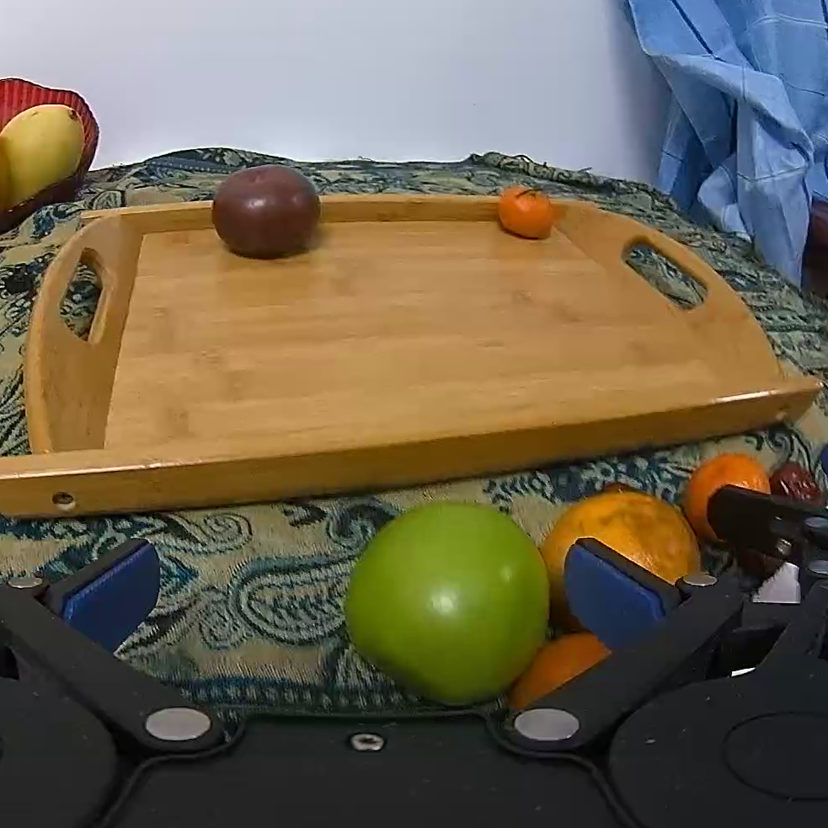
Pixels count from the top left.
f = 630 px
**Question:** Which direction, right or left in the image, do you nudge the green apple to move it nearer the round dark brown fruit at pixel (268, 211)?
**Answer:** left

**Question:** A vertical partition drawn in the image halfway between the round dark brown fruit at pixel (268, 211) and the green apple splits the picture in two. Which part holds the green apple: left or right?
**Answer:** right

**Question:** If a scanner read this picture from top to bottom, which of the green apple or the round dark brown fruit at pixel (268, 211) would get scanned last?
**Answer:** the green apple

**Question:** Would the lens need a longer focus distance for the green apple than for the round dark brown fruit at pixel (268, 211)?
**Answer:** no

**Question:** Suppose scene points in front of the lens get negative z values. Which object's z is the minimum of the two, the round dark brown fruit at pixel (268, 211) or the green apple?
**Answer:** the round dark brown fruit

